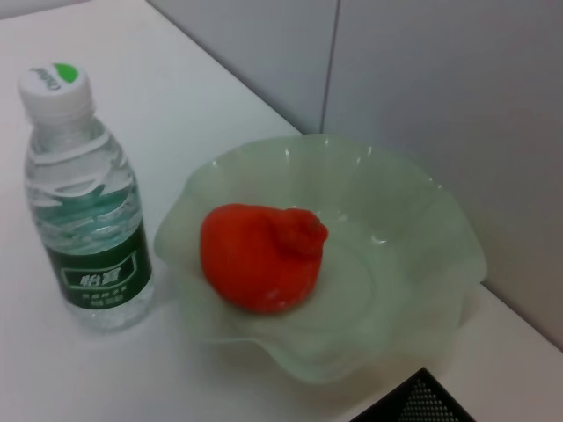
Estimate the real-world distance between the bottle @ 84,194 and the surface at 121,274.
A: 0.9 inches B: 1.3 inches C: 1.8 inches D: 2.6 inches
-> D
Looking at this photo, would you say the fruit plate @ 422,265 is nearer to the camera than the bottle @ 84,194?
A: No B: Yes
-> A
i need the depth for the surface at 95,334
A: 46.2 inches B: 25.5 inches C: 7.8 inches D: 14.1 inches
-> D
How far away from the viewer does the surface at 121,274 sit?
A: 5.9 inches B: 2.7 inches C: 12.8 inches D: 27.7 inches
-> C
Estimate the camera's range to the surface at 274,122.
A: 39.9 inches B: 11.5 inches C: 21.4 inches
-> C
Let me know whether the surface at 223,169 is farther from the camera than 9.7 inches.
A: Yes B: No
-> A
What's the depth of the surface at 104,44 in this frame?
A: 101.8 inches B: 205.2 inches C: 25.0 inches D: 50.5 inches
-> C
Where along the depth axis is the surface at 512,56, counting from the camera?
A: 20.2 inches B: 12.8 inches
-> B
